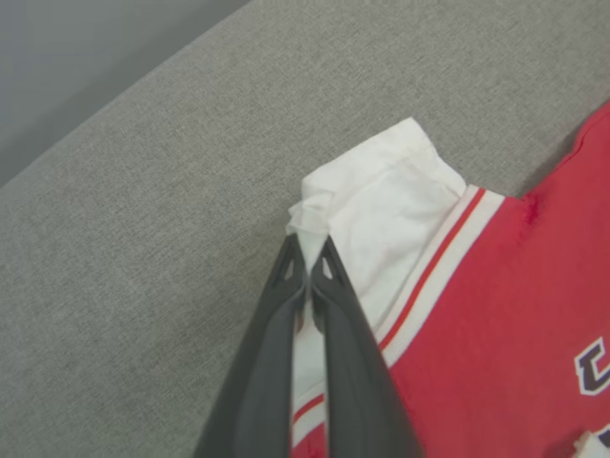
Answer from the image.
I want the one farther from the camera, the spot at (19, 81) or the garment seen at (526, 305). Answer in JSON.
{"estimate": "spot at (19, 81)"}

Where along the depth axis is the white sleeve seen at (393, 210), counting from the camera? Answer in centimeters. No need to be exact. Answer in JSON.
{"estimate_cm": 15}

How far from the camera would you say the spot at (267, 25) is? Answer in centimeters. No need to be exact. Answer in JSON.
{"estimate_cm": 20}

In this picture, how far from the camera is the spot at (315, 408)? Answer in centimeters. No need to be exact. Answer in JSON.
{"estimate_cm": 14}

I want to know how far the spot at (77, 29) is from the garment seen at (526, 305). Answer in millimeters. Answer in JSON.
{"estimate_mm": 453}

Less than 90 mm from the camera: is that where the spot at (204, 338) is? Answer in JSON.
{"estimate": false}

